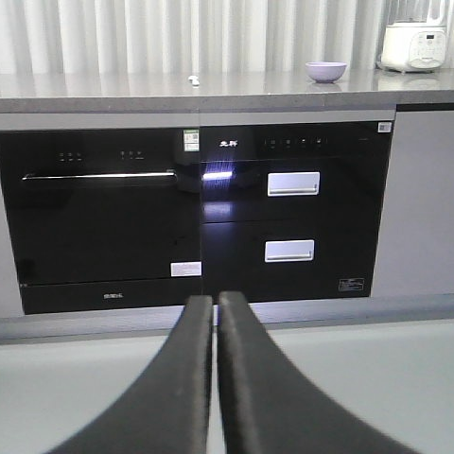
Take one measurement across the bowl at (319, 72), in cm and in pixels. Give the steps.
True size ≈ 11.4 cm
Opposite edges: (307, 72), (343, 72)
Size in the image = 343 − 307 = 36 px
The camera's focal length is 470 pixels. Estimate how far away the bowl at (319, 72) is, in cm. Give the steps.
Depth = focal length × true size ÷ size in the image = 470 × 11.4 ÷ 36 = 148.8 cm
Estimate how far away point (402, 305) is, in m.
1.684
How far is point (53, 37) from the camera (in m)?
1.894
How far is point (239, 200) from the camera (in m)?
1.481
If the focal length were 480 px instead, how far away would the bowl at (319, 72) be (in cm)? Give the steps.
Depth = focal length × true size ÷ size in the image = 480 × 11.4 ÷ 36 = 152.0 cm
